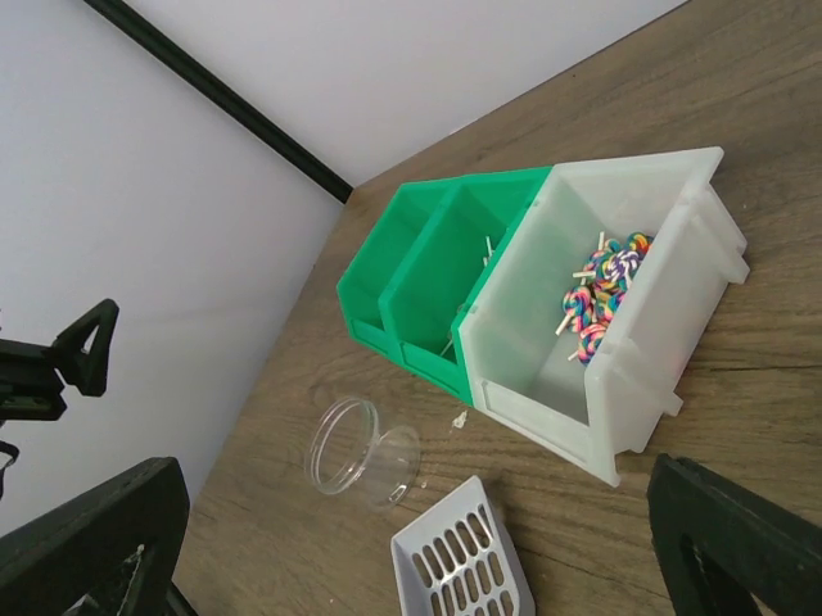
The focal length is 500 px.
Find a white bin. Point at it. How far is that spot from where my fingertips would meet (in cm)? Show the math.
Where the fingertips would meet: pixel (416, 488), depth: about 9.5 cm
White bin: pixel (597, 411), depth: about 25.2 cm
Ahead = object depth - fingertip depth = 25.2 - 9.5 = 15.7 cm
Right of the fingertips: about 9.4 cm
Down from the fingertips: about 1.8 cm
Total distance = sqrt(ahead^2 + right^2 + down^2) = sqrt(15.7^2 + 9.4^2 + 1.8^2) = 18.4 cm
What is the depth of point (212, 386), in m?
0.83
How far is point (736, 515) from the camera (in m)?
0.07
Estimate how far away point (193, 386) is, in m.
0.81
